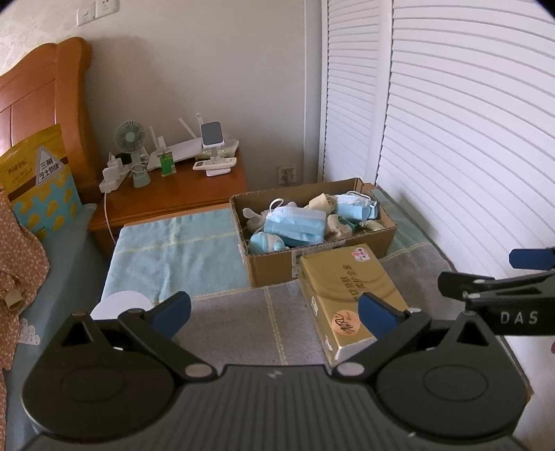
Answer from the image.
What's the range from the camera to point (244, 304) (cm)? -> 33.5 centimetres
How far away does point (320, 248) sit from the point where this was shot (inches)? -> 12.9 inches
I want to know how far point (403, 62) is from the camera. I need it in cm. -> 37.5 centimetres
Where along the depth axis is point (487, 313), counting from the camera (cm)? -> 9.7 centimetres
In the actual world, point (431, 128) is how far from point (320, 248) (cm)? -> 30.0 centimetres
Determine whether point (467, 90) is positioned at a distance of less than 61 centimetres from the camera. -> yes
